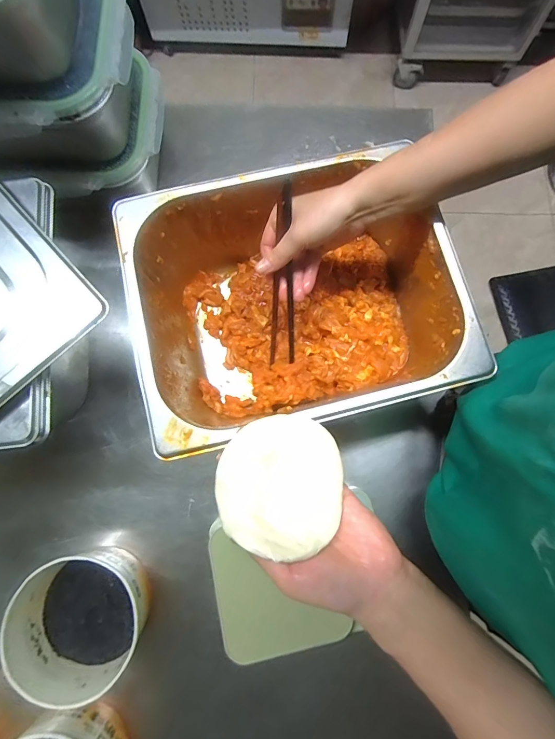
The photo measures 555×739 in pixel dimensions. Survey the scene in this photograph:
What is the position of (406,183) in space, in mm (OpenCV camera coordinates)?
(116, -167, 329)

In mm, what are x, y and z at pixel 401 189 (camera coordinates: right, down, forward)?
(113, -164, 333)

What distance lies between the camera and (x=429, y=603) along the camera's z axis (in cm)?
27.6

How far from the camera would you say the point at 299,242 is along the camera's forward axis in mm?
364

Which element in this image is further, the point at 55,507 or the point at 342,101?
the point at 342,101

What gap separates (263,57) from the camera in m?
1.561

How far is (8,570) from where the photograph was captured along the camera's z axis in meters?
0.470

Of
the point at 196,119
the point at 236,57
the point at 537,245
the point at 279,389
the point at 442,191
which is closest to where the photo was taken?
the point at 442,191

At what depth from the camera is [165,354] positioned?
1.294 feet

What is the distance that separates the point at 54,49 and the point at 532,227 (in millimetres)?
1658

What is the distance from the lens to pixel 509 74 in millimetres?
1400

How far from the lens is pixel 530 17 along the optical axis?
1.193 m

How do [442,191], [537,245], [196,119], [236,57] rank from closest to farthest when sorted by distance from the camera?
1. [442,191]
2. [196,119]
3. [537,245]
4. [236,57]

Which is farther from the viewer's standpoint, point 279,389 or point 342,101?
point 342,101

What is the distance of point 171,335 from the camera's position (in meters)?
0.426

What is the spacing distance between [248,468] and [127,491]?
236 mm

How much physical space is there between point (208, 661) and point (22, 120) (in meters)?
0.583

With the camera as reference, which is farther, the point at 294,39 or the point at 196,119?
the point at 294,39

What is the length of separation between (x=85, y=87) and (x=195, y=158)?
21.5cm

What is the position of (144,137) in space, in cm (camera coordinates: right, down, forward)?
(-16.2, -28.4, 45.8)

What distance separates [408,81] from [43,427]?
70.62 inches

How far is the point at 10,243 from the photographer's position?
1.180ft

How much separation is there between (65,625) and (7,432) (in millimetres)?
243
